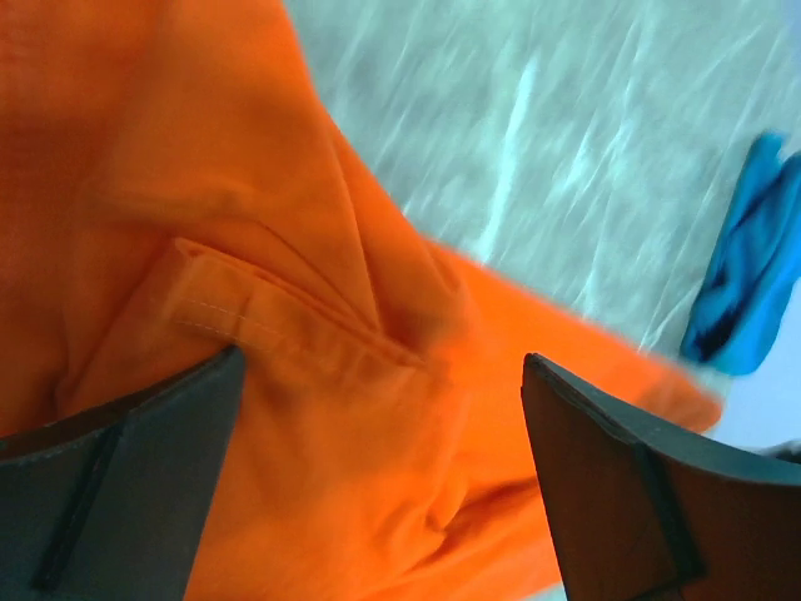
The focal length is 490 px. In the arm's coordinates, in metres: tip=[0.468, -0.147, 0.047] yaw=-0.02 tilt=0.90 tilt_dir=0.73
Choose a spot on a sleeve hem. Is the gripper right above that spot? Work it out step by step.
Sleeve hem: at (294, 319)
Going straight down, the gripper lands at: (344, 344)
Error right in the picture ~ -0.017 m
Error up in the picture ~ 0.012 m
Picture right, in the arm's axes = (cos(yaw), sin(yaw)) = (cos(-0.02), sin(-0.02)) = (1.000, -0.020)
Picture up, in the arm's axes = (-sin(yaw), cos(yaw)) = (0.020, 1.000)
Move = error right * picture right + error up * picture up = -0.017 * (1.000, -0.020) + 0.012 * (0.020, 1.000) = (-0.017, 0.012) m
Goal = tip + move = (0.468, -0.147) + (-0.017, 0.012) = (0.451, -0.135) m
Length of the move = sqrt((-0.017)**2 + 0.012**2) = 0.021 m
Lined up (within 0.02 m)? 0.021 >= 0.02, so no
